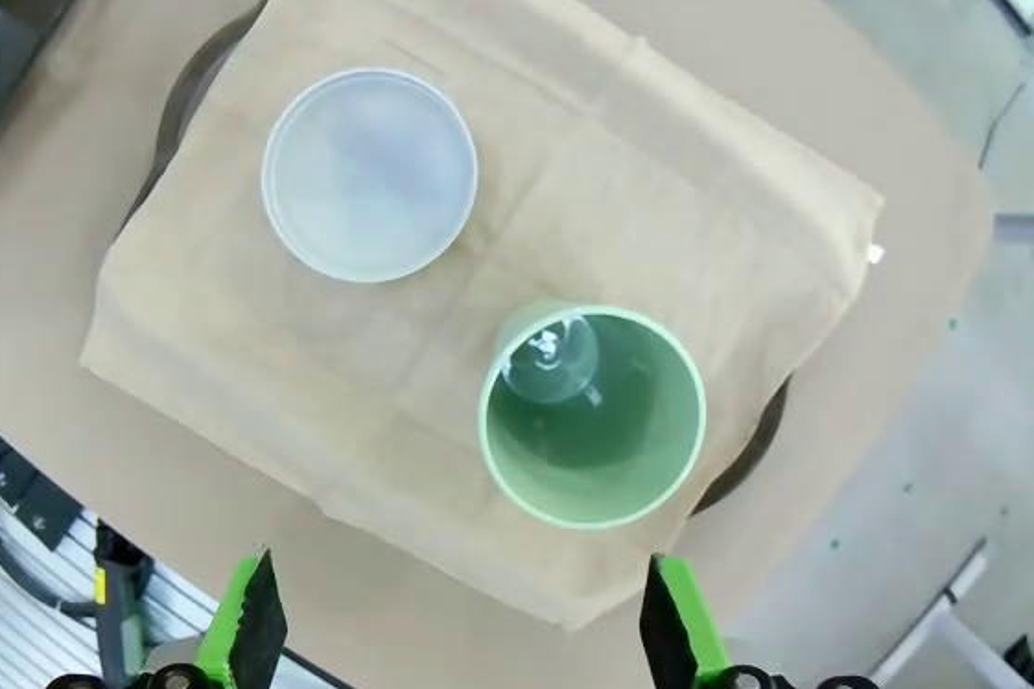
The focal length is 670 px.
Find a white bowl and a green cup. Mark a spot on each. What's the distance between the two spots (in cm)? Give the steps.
White bowl: pixel (367, 183), depth: about 35.2 cm
Green cup: pixel (594, 400), depth: about 36.9 cm
Difference across the image: about 17.3 cm
Depth difference = 36.9 - 35.2 = 1.7 cm
Distance = sqrt(difference across the image^2 + depth difference^2) = sqrt(17.3^2 + 1.7^2) = 17.4 cm
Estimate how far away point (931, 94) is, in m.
1.133
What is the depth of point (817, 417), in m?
0.411
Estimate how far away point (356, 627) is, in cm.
45.4
